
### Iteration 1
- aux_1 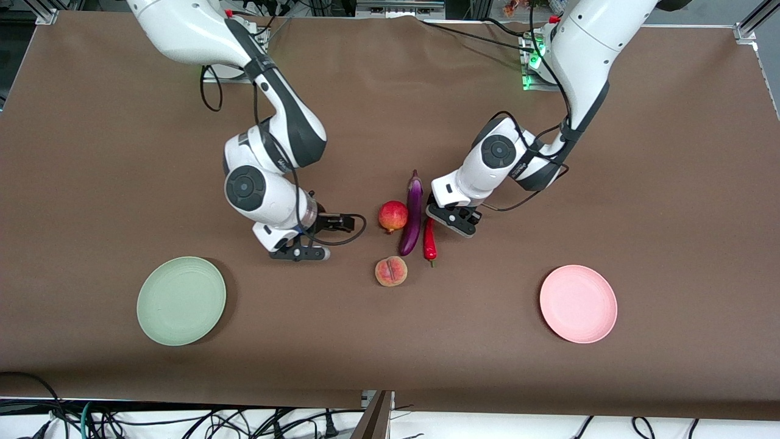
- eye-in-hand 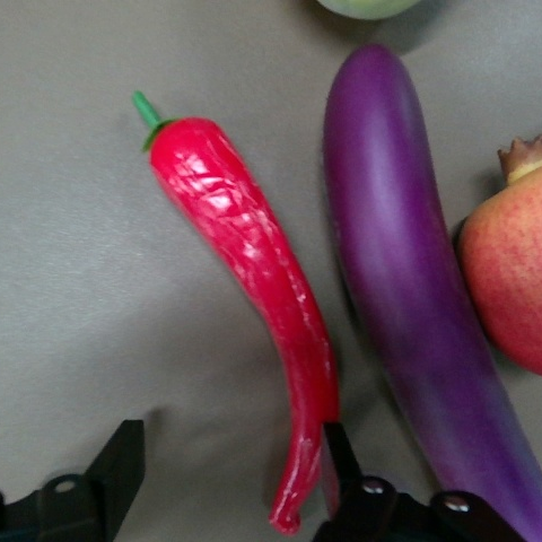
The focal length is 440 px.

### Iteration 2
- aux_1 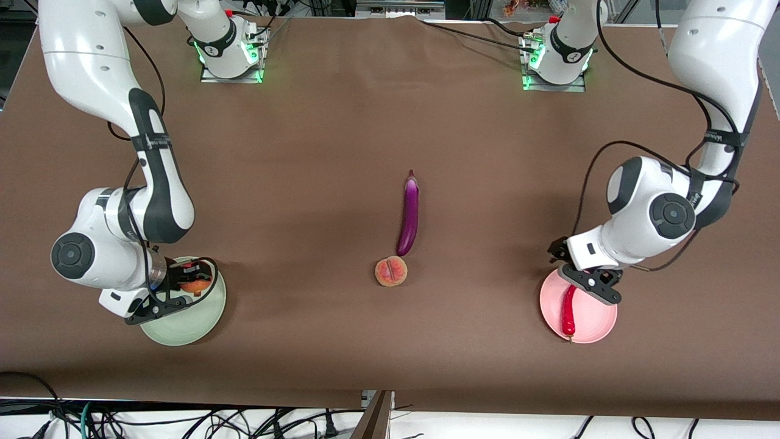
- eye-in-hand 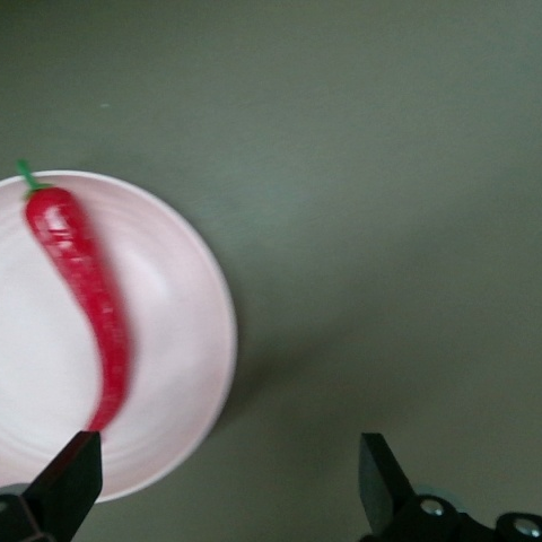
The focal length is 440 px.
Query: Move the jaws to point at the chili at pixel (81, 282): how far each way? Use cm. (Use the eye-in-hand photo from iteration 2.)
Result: 9.0 to the left, 5.1 up
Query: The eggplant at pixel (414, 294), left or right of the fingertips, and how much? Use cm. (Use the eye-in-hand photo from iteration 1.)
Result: 6.5 to the right
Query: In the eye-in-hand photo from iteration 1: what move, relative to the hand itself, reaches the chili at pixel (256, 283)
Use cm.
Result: 0.9 to the right, 6.0 up, 0.1 back
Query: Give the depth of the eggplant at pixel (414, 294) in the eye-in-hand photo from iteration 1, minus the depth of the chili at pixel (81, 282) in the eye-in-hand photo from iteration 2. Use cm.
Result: -9.3
